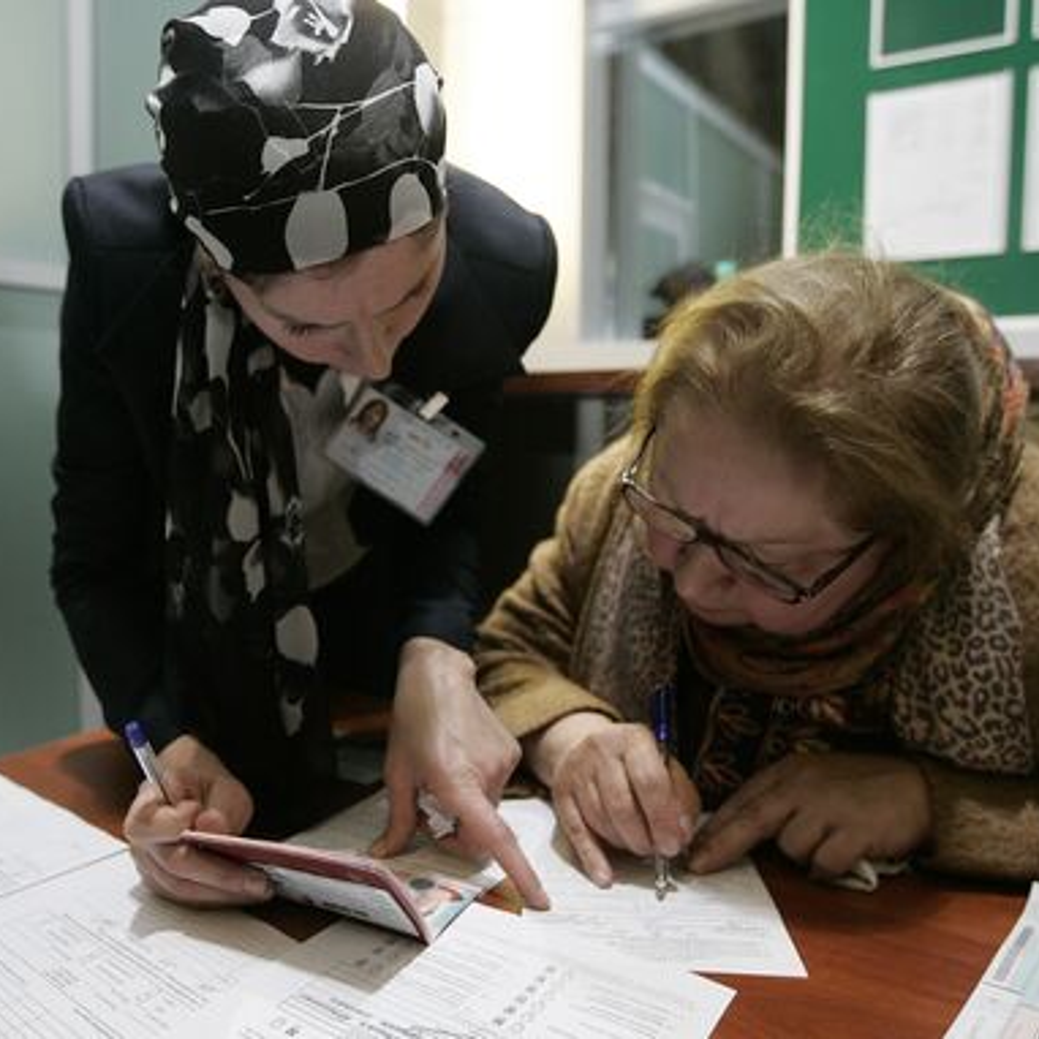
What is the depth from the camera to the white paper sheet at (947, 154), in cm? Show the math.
Edge pixels: (938, 82), (938, 259)
Actual size parallel to the image plane ≈ 26.0 cm
Apparent size = 259 - 82 = 177 px
Focal length ≈ 950 px
Depth = focal length · actual size / apparent size = 950 · 26.0 / 177 = 139.5 cm
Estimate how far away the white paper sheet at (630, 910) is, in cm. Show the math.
Edge pixels: (502, 804), (805, 975)
Actual size parallel to the image plane ≈ 26.0 cm
Apparent size = √((805 - 502)² + (975 - 804)²) = 348 px
Depth = focal length · actual size / apparent size = 950 · 26.0 / 348 = 71.0 cm
